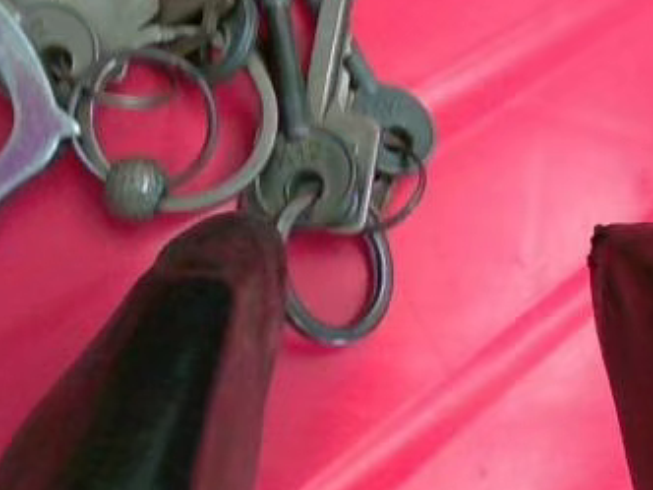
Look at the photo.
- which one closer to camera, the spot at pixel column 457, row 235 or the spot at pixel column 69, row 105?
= spot at pixel column 69, row 105
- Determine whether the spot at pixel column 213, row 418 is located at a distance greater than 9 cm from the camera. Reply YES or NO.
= NO
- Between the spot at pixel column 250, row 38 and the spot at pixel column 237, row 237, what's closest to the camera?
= spot at pixel column 237, row 237
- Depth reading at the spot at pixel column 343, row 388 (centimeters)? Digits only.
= 14.1
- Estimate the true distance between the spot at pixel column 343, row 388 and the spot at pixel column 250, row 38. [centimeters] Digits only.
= 6.4
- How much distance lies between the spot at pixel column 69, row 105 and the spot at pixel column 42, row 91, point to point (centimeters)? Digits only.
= 0.5
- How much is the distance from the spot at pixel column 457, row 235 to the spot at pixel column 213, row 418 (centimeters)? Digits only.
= 10.0
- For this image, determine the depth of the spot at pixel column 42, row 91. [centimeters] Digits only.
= 12.6
